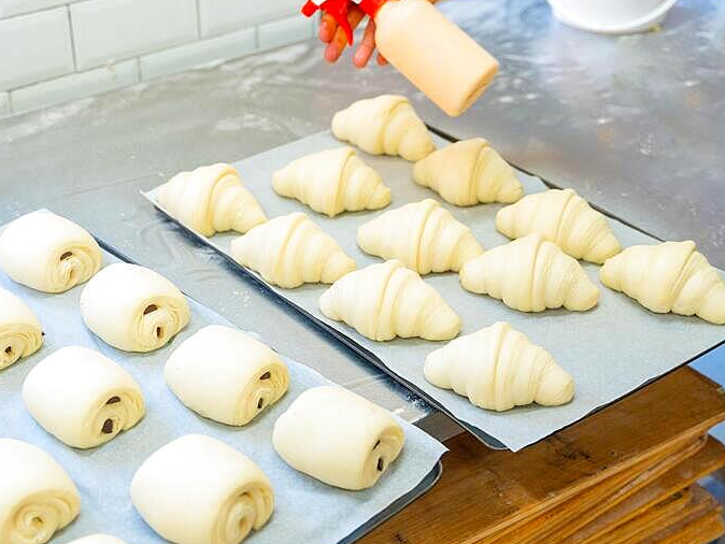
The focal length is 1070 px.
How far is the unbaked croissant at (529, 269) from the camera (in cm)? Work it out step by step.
Edges: (476, 256), (597, 305)
Real size ~ 17.8 cm
Size in the image = sqrt((597 - 476)**2 + (305 - 256)**2) = 131 px
Distance = focal length * real size / size in the image = 1070 * 17.8 / 131 = 145.4 cm
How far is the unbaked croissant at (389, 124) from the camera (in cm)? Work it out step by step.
Edges: (330, 125), (435, 143)
Real size ~ 18.7 cm
Size in the image = sqrt((435 - 330)**2 + (143 - 125)**2) = 107 px
Distance = focal length * real size / size in the image = 1070 * 18.7 / 107 = 187.0 cm
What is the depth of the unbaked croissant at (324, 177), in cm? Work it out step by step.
Edges: (273, 190), (379, 175)
Real size ~ 17.1 cm
Size in the image = sqrt((379 - 273)**2 + (190 - 175)**2) = 107 px
Distance = focal length * real size / size in the image = 1070 * 17.1 / 107 = 171.0 cm
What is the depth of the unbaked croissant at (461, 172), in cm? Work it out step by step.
Edges: (413, 178), (514, 169)
Real size ~ 16.4 cm
Size in the image = sqrt((514 - 413)**2 + (178 - 169)**2) = 101 px
Distance = focal length * real size / size in the image = 1070 * 16.4 / 101 = 173.7 cm
